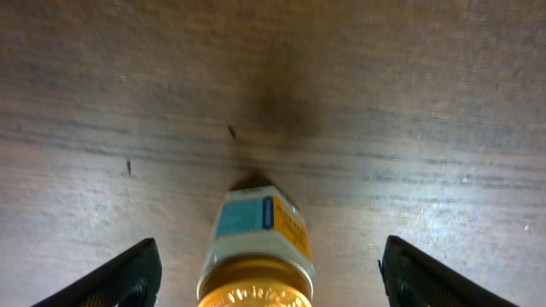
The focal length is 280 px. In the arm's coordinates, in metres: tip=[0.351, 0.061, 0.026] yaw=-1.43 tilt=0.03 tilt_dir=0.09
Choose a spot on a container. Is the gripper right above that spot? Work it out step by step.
Container: pixel (258, 269)
Spot straight below the gripper: (270, 252)
Error right in the picture: about -0.004 m
Error up in the picture: about 0.003 m
Picture right, in the arm's axes = (cos(yaw), sin(yaw)) = (cos(-1.43), sin(-1.43)) = (0.140, -0.990)
Picture up, in the arm's axes = (-sin(yaw), cos(yaw)) = (0.990, 0.140)
Move = error right * picture right + error up * picture up = -0.004 * (0.140, -0.990) + 0.003 * (0.990, 0.140) = (0.002, 0.004) m
Target = tip + move = (0.351, 0.061) + (0.002, 0.004) = (0.353, 0.065) m
Length of the move = sqrt(0.002^2 + 0.004^2) = 0.004 m
Lined up (within 0.02 m)? 0.004 < 0.02, so yes
